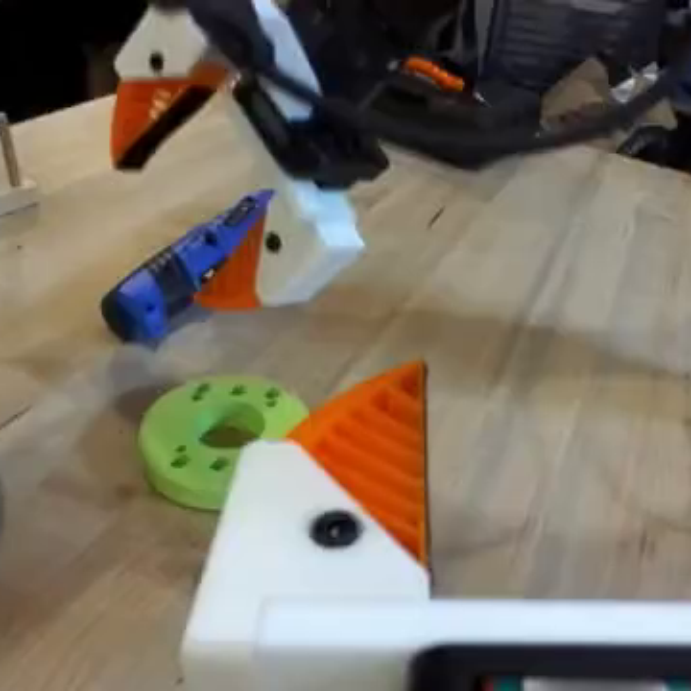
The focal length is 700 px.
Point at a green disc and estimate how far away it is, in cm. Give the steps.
Location: (225, 411)
Endpoints: (156, 488), (259, 378)
Size in pixels = sqrt((259 - 156)^2 + (488 - 378)^2) = 151 px
Actual size ≈ 8.7 cm
Depth = focal length * actual size / size in pixels = 700 * 8.7 / 151 = 40.3 cm
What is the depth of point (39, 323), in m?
0.454
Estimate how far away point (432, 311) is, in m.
0.539
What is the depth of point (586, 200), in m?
0.776
